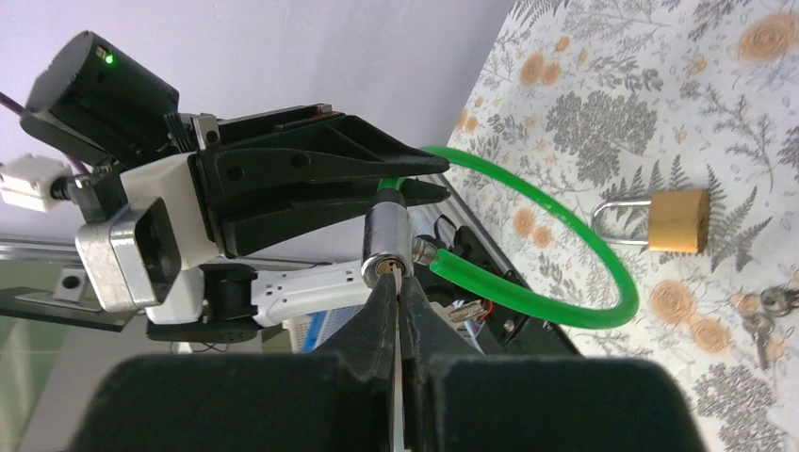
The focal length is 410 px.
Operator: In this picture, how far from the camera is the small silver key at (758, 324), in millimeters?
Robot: roughly 320 millimeters
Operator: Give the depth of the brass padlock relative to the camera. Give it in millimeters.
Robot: roughly 369 millimeters
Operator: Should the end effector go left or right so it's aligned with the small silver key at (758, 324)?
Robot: right
